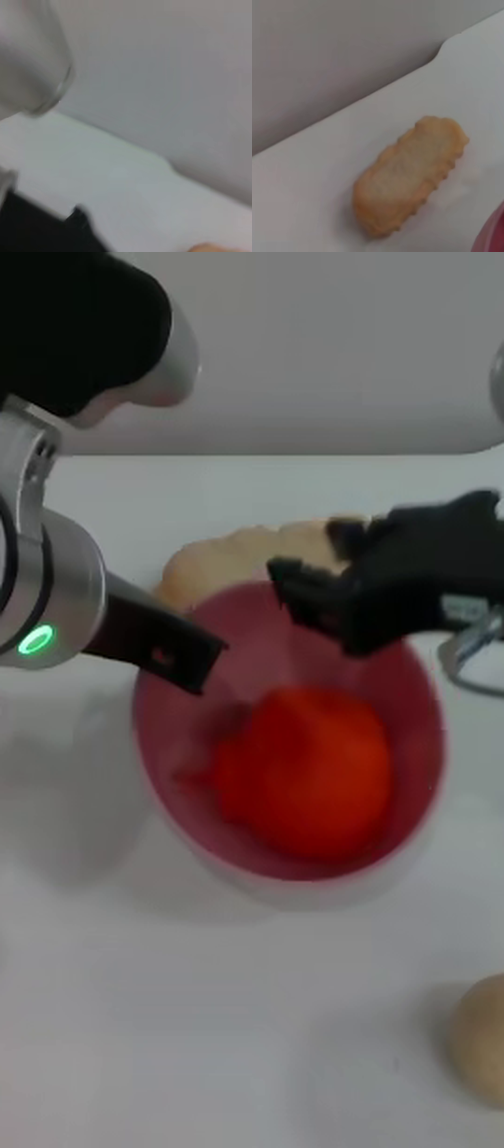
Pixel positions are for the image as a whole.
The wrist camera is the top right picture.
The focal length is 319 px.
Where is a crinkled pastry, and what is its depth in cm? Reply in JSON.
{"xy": [408, 173], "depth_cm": 29.9}
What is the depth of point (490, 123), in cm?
37.6
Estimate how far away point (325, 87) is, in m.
0.40
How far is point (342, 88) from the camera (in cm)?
42.1
